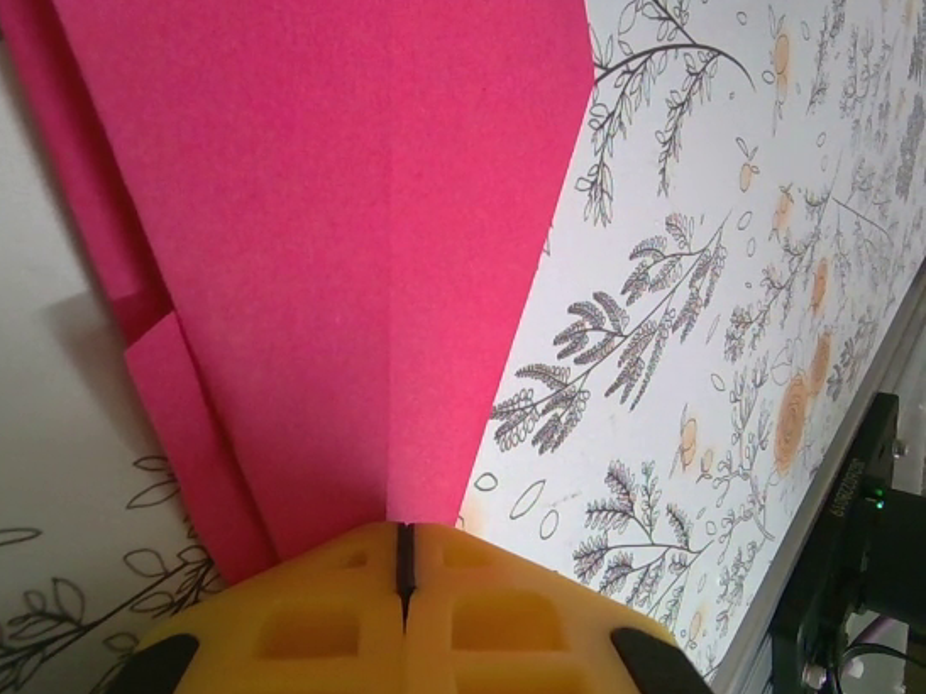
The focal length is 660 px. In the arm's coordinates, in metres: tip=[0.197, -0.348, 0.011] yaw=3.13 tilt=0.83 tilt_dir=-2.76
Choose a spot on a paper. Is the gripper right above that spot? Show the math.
Paper: pixel (352, 214)
Going straight down, the gripper lands at: (385, 548)
Offset right in the image ~ -0.009 m
Offset up in the image ~ 0.048 m
Image right, in the arm's axes = (cos(yaw), sin(yaw)) = (cos(3.13), sin(3.13)) = (-1.000, 0.012)
Image up, in the arm's axes = (-sin(yaw), cos(yaw)) = (-0.012, -1.000)
Move = offset right * image right + offset up * image up = -0.009 * (-1.000, 0.012) + 0.048 * (-0.012, -1.000) = (0.008, -0.048) m
Target = tip + move = (0.197, -0.348) + (0.008, -0.048) = (0.205, -0.396) m
Distance to move = sqrt(0.008**2 + (-0.048)**2) = 0.049 m
Lined up (within 0.02 m)? 0.049 >= 0.02, so no
